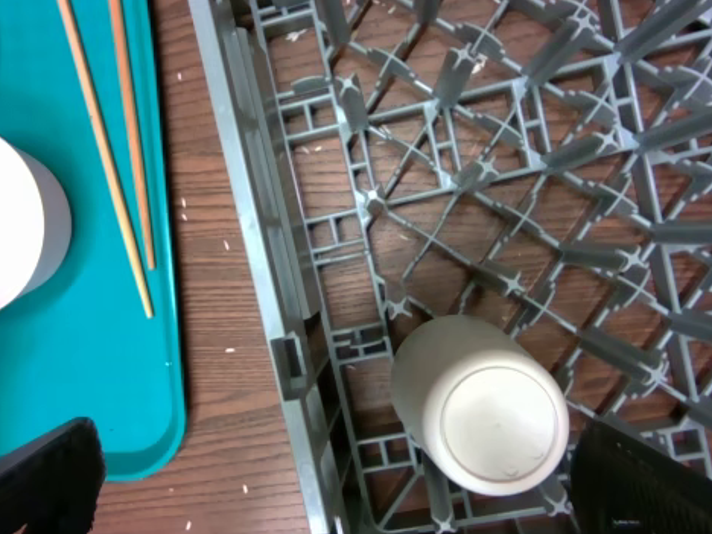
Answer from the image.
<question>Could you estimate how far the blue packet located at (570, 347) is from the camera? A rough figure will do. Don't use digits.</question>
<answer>not in this picture</answer>
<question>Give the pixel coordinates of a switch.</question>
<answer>no switch in view</answer>
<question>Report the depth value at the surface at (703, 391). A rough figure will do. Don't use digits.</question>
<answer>thirty centimetres</answer>
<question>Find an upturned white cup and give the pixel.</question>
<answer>(484, 405)</answer>
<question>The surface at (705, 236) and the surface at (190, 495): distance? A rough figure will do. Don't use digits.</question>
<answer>thirty-five centimetres</answer>
